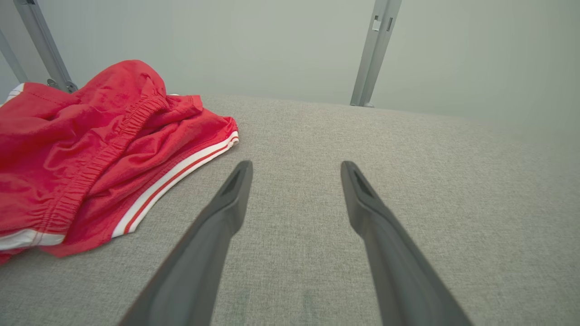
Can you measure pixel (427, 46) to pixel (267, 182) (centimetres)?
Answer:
Going straight from pixel (427, 46) to pixel (267, 182) covers 65 cm.
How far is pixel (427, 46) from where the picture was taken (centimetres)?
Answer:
The camera sees pixel (427, 46) at a depth of 61 cm.
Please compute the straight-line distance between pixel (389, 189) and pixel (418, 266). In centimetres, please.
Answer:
Pixel (418, 266) lies at a distance from pixel (389, 189) of about 19 cm.
